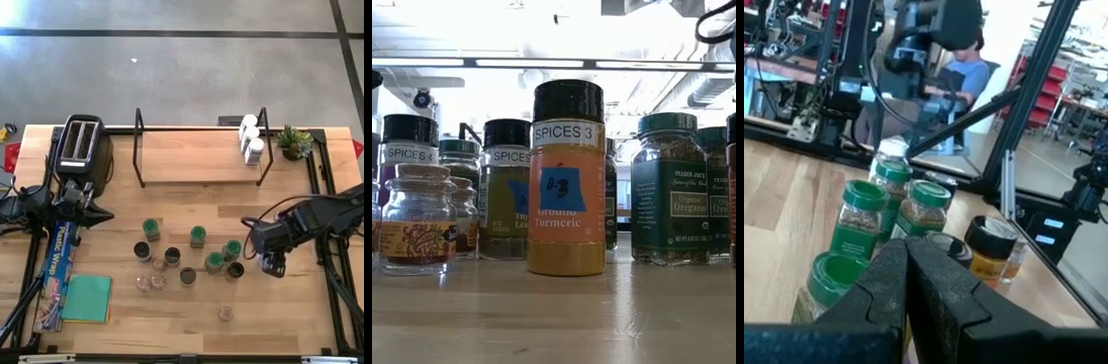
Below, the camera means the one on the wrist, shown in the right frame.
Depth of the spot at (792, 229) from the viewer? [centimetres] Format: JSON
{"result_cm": 43.5}
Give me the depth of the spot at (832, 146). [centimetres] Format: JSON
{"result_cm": 73.6}
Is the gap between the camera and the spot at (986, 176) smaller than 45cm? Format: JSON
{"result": false}
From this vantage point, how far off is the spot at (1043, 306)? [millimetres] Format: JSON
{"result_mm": 476}
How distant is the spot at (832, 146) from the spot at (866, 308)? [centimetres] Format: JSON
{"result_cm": 70.5}
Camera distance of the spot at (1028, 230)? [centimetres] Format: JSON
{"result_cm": 89.7}
